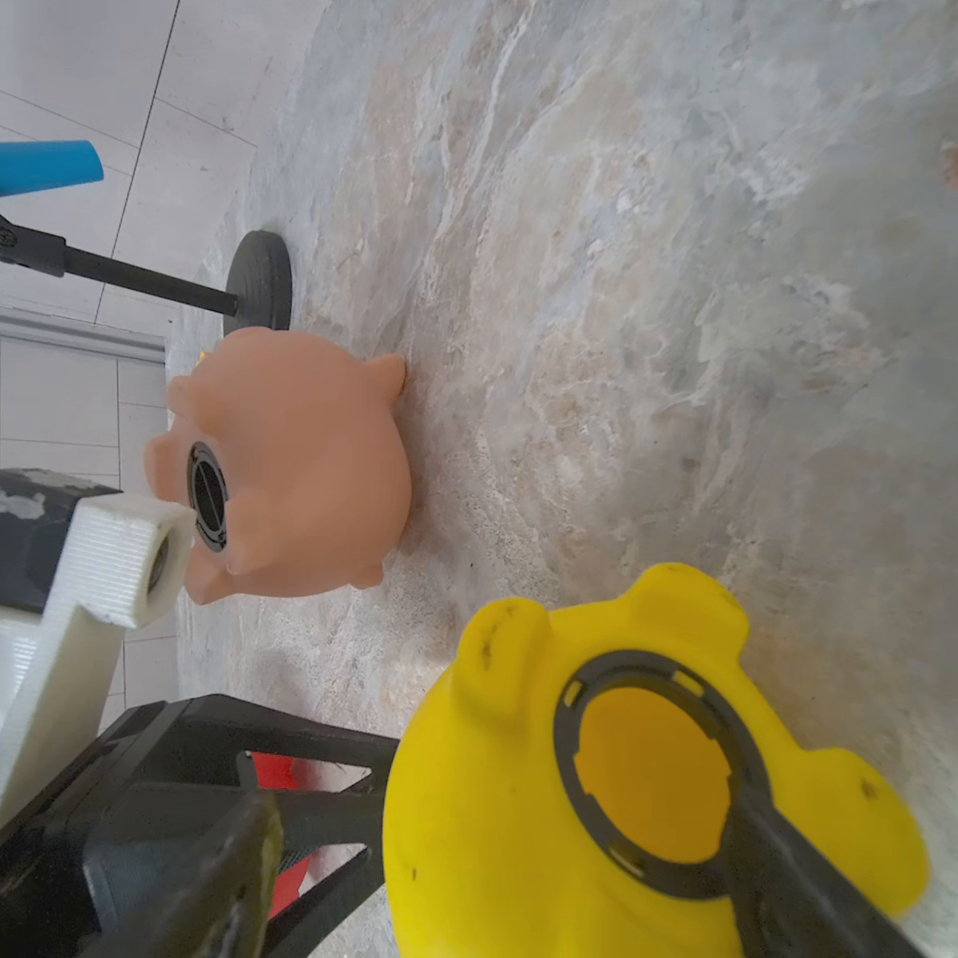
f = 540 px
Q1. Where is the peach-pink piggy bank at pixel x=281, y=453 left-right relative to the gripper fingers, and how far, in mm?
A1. left: 88 millimeters

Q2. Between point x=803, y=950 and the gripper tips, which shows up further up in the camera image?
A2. the gripper tips

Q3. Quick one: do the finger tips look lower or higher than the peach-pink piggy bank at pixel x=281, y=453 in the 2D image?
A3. lower

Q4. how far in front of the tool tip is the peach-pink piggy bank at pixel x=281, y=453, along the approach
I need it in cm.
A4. approx. 13.6 centimeters

